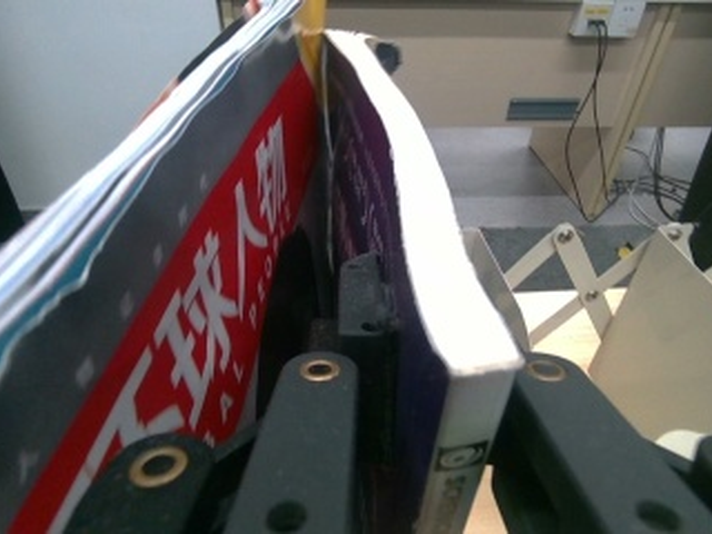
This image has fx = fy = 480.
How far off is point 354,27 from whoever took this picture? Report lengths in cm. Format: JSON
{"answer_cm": 127.9}

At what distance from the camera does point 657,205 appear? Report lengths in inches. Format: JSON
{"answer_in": 68.0}

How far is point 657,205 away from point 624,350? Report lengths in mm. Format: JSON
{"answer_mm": 1688}

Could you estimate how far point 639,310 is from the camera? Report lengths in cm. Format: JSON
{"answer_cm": 30.5}

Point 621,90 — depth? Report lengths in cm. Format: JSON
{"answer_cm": 143.1}

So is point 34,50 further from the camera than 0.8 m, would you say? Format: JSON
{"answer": true}

